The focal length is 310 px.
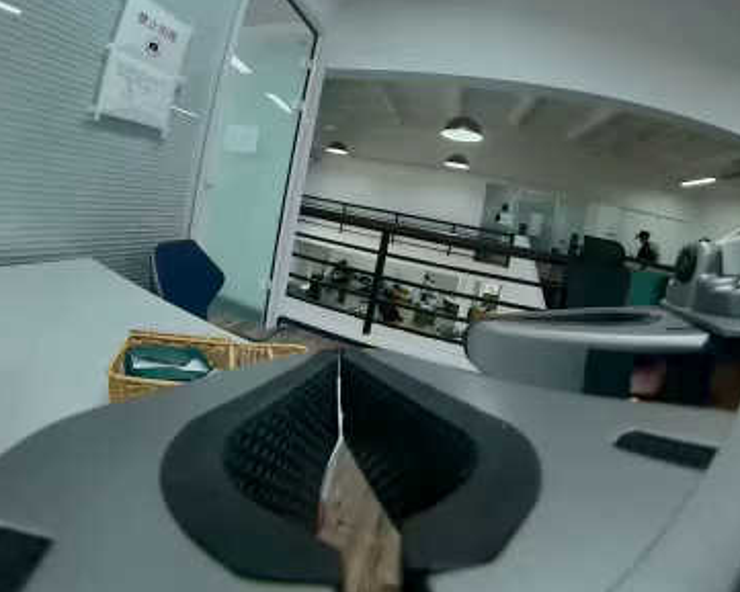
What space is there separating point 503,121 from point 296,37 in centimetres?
321.2

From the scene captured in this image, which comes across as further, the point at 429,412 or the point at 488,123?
the point at 488,123

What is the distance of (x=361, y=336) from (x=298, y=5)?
99.61 inches

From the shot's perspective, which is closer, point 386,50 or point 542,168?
point 386,50

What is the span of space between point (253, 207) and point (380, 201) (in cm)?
251.4

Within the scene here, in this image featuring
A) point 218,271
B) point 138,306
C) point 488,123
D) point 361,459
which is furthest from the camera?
point 488,123

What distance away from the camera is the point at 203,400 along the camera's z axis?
0.249 ft

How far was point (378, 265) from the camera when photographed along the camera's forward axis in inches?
93.70

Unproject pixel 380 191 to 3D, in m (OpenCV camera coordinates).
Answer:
(0.168, -1.498, 4.316)

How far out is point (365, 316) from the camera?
2499mm

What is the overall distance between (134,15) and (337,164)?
3.848 meters

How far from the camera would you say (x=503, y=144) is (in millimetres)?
3872

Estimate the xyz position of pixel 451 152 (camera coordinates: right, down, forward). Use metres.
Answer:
(1.213, -1.968, 4.017)

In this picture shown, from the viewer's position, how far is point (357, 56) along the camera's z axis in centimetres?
194.5

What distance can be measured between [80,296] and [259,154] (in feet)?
6.078

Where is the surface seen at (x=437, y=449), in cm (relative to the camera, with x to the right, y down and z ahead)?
(1.7, 3.9, 7.8)

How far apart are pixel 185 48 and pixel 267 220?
56.29 inches

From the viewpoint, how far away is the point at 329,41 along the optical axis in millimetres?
1882

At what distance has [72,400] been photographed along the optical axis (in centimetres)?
35.8

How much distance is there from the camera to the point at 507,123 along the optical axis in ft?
12.236

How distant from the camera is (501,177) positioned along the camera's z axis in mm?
3997

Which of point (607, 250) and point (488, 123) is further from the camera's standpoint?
point (488, 123)

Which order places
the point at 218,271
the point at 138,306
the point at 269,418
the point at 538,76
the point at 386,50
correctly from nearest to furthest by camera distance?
the point at 269,418
the point at 138,306
the point at 218,271
the point at 538,76
the point at 386,50
